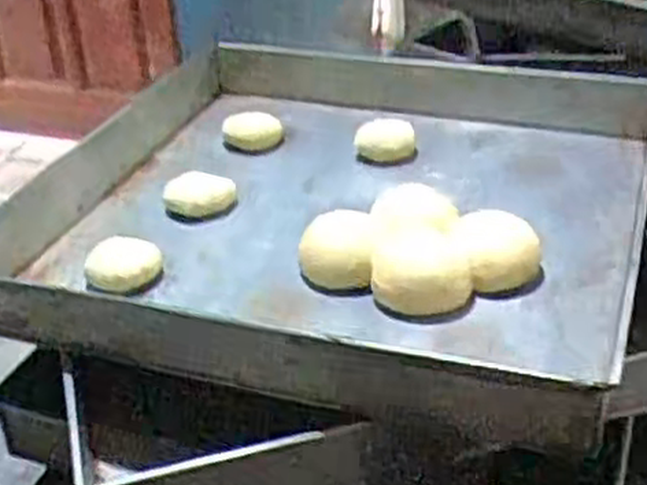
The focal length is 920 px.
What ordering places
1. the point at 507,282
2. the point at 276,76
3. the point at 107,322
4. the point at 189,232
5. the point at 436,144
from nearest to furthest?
the point at 107,322, the point at 507,282, the point at 189,232, the point at 436,144, the point at 276,76

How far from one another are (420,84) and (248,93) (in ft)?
0.620

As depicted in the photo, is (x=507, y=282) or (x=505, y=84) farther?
(x=505, y=84)

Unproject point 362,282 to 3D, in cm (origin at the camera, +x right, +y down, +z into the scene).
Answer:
(2.9, 3.0, 67.1)

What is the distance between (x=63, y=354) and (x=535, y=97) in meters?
0.508

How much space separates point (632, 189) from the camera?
77.3cm

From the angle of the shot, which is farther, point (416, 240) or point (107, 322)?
point (416, 240)

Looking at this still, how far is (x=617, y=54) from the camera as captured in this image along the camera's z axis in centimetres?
94.9

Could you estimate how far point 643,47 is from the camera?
94.0cm

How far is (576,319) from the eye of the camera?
0.633 metres

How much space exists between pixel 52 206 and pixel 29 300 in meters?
0.184

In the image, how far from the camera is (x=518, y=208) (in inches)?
30.00

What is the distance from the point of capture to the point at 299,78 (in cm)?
97.4

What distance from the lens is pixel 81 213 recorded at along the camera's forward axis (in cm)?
80.2

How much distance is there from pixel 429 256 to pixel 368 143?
0.716ft

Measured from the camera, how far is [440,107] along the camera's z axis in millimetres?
938

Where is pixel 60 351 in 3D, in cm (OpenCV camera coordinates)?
(-18.0, 7.5, 63.0)

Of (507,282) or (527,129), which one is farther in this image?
(527,129)

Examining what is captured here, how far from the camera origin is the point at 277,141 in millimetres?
906

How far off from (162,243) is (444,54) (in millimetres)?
576

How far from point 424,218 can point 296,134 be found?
0.261 meters

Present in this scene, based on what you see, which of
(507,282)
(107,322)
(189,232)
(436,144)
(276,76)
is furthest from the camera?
(276,76)

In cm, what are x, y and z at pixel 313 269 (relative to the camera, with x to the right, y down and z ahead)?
(-0.8, 2.0, 68.5)
